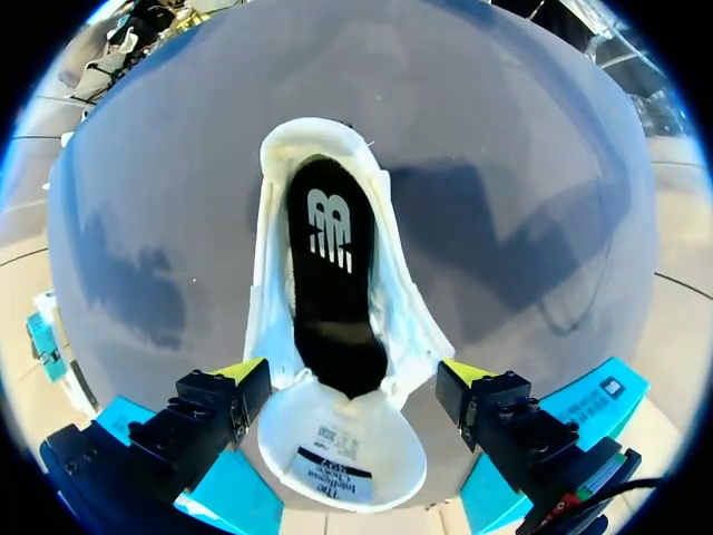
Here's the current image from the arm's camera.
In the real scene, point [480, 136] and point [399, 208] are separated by 11.7 centimetres, point to point.
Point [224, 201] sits 19.5 centimetres from the camera.
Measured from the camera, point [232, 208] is 19.6 centimetres away.
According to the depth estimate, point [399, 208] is 19.6 centimetres from the camera.
